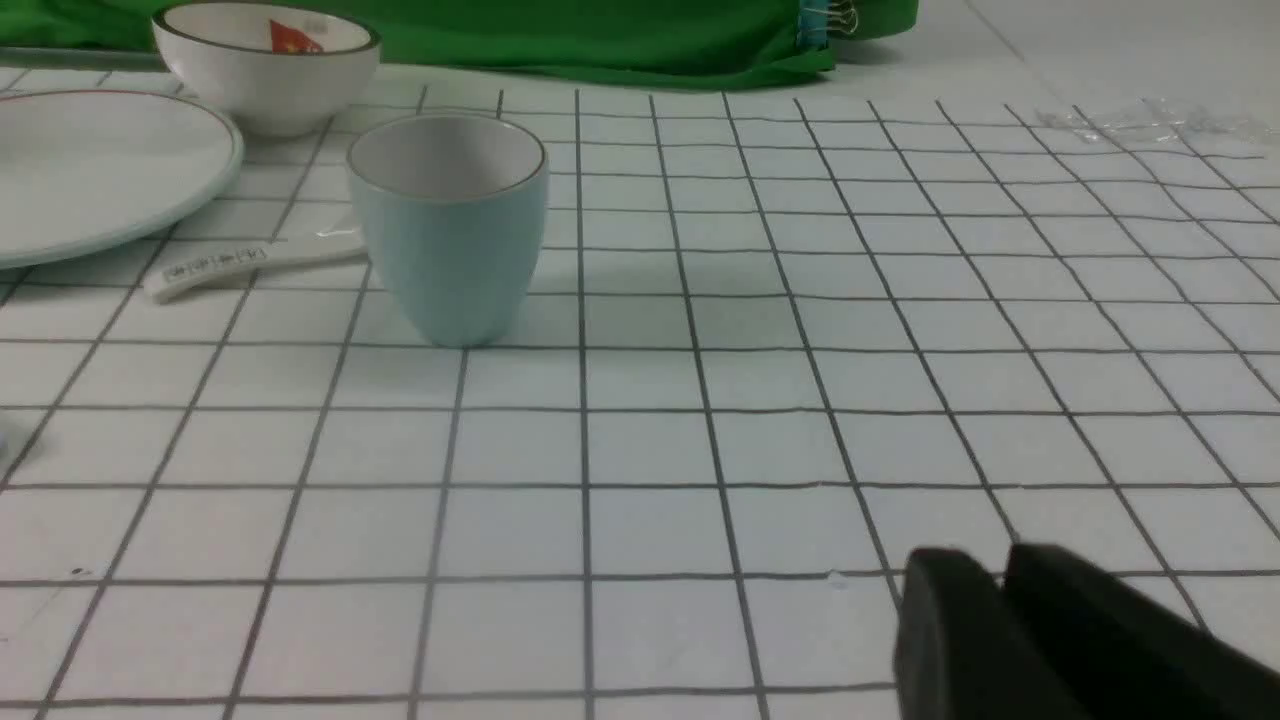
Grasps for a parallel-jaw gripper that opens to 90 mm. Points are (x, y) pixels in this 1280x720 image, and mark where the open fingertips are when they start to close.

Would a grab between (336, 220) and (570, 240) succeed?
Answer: Yes

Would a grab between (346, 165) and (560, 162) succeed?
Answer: No

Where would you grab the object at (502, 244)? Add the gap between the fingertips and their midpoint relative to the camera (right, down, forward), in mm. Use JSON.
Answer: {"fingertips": [[331, 230], [572, 218]], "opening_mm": 90, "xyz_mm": [-78, -58, 347]}

